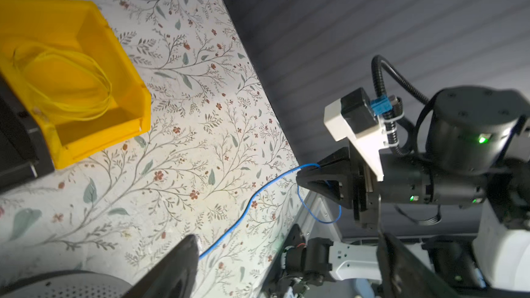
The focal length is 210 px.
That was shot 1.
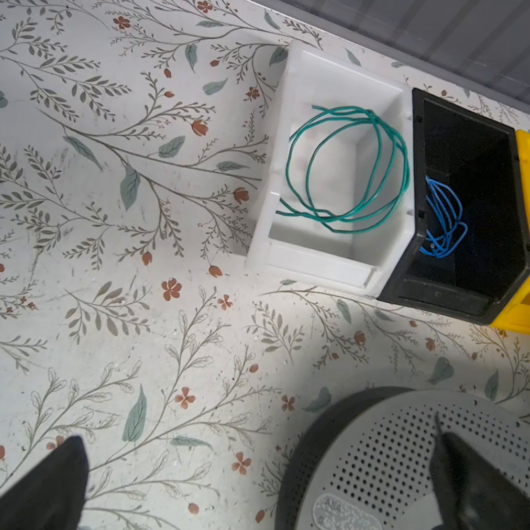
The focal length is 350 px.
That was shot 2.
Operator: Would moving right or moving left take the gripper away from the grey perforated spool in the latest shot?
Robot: left
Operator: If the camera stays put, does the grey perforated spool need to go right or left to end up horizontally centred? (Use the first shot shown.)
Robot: right
